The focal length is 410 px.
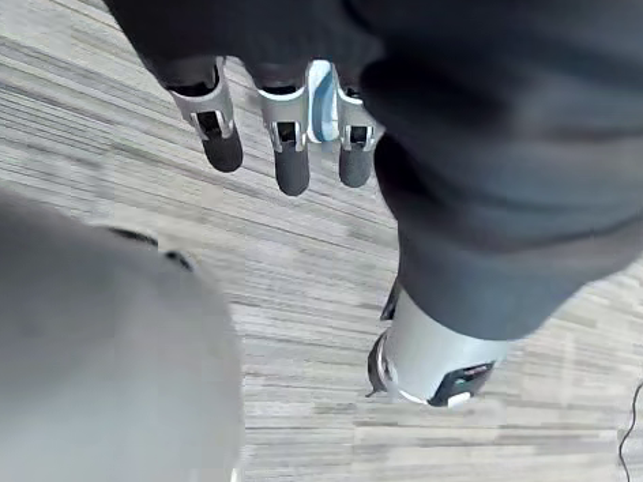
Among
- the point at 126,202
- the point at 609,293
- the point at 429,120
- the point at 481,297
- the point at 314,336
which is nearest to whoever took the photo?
the point at 429,120

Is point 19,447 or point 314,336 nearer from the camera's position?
point 19,447

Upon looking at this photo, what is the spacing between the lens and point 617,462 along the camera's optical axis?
1.182 m

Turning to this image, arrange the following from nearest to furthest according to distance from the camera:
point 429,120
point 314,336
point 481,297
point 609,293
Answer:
point 429,120 → point 481,297 → point 314,336 → point 609,293

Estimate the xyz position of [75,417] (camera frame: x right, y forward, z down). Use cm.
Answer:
(-5.2, 9.2, 3.8)

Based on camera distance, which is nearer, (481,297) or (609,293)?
(481,297)

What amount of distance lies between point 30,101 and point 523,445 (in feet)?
3.899

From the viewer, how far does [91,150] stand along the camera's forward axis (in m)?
0.591

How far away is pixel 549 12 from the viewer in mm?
52

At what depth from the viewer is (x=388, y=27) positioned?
0.066 m

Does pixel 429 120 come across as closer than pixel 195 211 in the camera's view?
Yes

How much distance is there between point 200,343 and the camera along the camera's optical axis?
0.129m

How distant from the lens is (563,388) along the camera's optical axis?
1.077 metres

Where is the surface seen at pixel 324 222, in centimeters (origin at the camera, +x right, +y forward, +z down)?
(0.6, 76.7, -3.2)

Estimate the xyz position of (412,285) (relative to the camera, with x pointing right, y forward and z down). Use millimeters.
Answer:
(26, 119, 13)

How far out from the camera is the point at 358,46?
0.079m

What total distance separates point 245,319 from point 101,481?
60.6 centimetres

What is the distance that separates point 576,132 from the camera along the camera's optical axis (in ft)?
0.209

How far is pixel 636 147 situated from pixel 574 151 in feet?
0.034

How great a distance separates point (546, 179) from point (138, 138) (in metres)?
0.646

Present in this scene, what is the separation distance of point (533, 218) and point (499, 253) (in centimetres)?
1.3

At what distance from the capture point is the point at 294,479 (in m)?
0.719

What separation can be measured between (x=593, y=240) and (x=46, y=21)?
0.710 m
